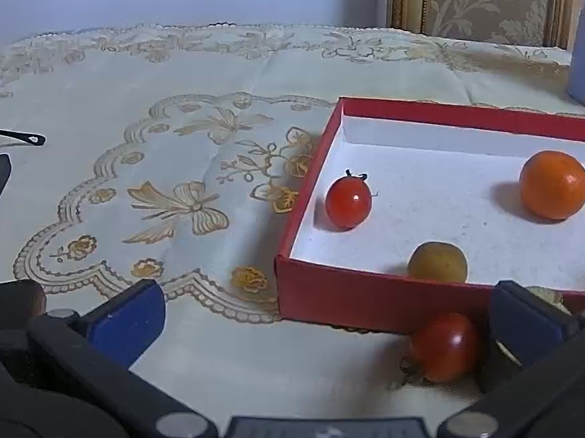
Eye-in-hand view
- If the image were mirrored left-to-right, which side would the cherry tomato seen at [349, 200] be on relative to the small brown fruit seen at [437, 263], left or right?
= right
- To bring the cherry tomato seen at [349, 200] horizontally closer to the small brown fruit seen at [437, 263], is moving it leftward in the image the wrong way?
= yes
